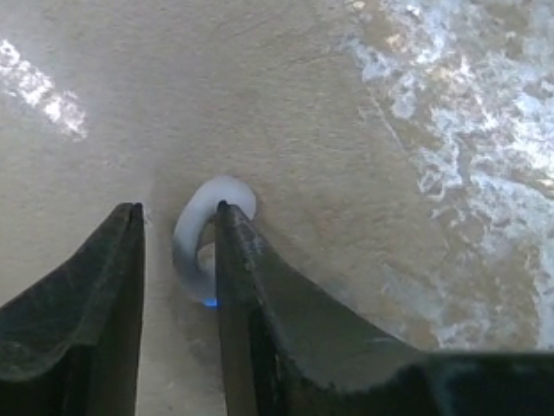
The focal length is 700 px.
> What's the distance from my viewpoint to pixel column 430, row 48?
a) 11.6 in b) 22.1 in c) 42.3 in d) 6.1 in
d
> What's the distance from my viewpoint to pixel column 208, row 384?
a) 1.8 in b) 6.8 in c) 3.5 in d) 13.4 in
b
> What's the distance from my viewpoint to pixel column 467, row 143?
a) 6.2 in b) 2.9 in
a
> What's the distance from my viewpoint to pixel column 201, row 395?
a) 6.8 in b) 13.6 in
a
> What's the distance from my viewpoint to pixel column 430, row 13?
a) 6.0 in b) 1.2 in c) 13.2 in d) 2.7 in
a
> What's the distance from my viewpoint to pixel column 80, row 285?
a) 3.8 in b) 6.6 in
a
